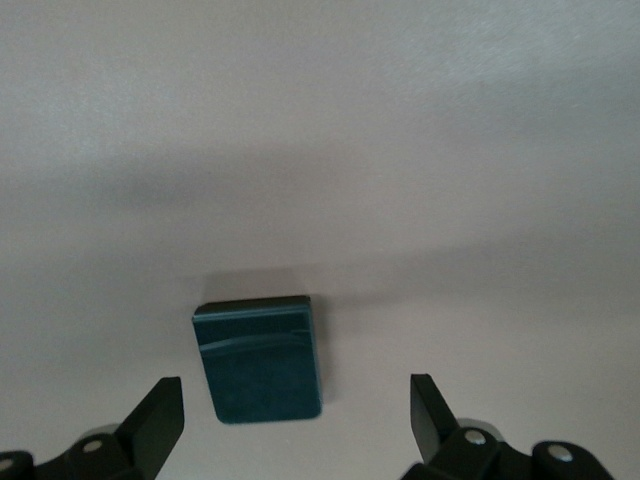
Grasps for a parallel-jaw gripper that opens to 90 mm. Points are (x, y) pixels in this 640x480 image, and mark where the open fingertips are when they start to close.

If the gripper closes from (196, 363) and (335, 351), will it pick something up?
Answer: Yes

